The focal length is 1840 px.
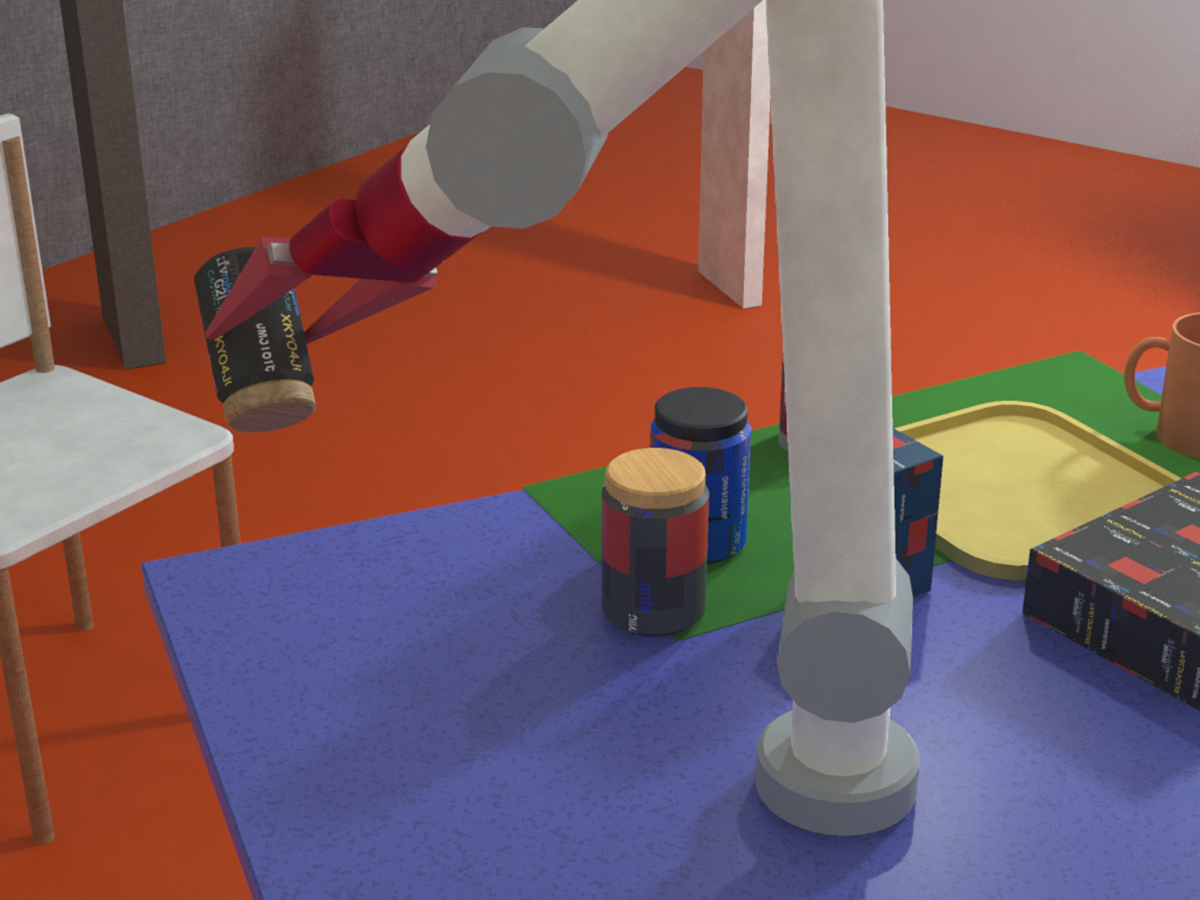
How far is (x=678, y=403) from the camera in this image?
1504mm

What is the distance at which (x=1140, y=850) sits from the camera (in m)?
1.20

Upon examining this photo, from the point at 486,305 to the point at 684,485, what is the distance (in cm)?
283.5

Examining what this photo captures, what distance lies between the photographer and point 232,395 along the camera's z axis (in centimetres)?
114.8

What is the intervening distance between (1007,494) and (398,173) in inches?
31.46

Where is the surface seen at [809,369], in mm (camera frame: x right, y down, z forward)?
(125, -48, 1093)

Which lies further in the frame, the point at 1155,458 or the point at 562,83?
the point at 1155,458

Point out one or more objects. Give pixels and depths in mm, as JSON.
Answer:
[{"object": "mug", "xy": [1177, 386], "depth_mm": 1686}]

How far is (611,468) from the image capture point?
1405 millimetres

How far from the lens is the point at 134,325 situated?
12.563ft

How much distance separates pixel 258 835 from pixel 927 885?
0.44m

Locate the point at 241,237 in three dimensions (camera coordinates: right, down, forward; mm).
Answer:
(-891, -528, 4564)

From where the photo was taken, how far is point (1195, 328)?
1724 mm

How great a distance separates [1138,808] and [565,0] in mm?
4779

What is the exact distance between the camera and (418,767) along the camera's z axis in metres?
1.28

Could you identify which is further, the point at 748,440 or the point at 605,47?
the point at 748,440

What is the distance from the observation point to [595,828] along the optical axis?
1.23 meters

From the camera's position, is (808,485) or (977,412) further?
(977,412)
